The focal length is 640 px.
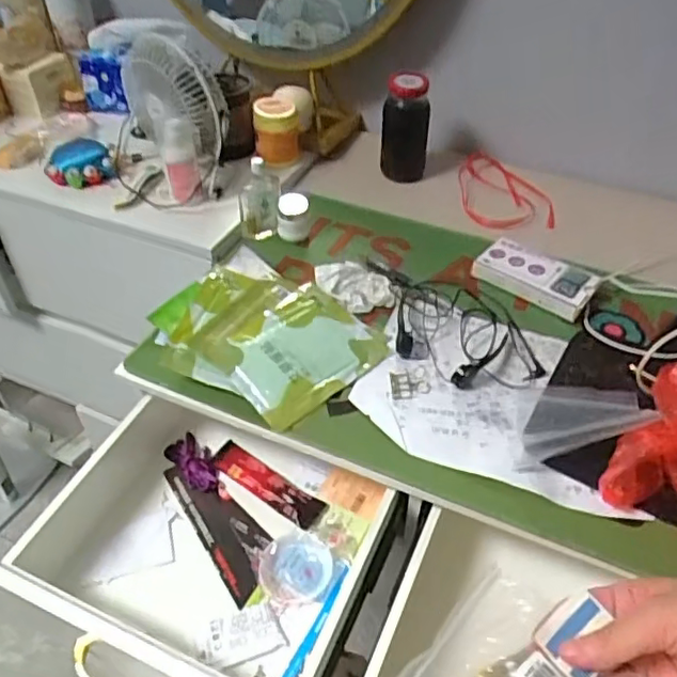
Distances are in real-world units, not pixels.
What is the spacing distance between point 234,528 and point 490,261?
431mm

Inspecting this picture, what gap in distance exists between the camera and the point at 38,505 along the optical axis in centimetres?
147.1

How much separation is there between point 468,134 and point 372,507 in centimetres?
60.3

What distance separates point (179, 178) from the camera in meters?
0.850

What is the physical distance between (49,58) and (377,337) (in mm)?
779

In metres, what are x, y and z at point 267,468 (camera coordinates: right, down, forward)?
(-0.081, 0.148, 0.727)

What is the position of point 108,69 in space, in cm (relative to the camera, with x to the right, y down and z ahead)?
(-38.1, -44.4, 105.4)

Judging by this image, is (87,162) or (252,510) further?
(87,162)

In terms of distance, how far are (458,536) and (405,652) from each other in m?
0.107

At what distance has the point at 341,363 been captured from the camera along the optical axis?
678mm

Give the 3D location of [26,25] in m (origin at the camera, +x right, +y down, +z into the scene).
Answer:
(-0.530, -0.532, 1.080)

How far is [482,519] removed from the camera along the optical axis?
1.860ft

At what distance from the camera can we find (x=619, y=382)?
655 millimetres

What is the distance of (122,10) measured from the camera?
4.070ft

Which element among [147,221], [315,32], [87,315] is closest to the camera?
[147,221]

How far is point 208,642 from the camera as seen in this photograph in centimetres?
58.6

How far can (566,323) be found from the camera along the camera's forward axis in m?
0.727

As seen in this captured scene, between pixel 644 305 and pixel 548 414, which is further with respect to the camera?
pixel 644 305

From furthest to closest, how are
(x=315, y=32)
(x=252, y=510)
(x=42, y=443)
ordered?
(x=42, y=443), (x=315, y=32), (x=252, y=510)

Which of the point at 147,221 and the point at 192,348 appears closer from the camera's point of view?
the point at 192,348

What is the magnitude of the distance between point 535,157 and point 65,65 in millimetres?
793

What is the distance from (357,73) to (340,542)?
684 mm

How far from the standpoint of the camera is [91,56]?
41.28 inches
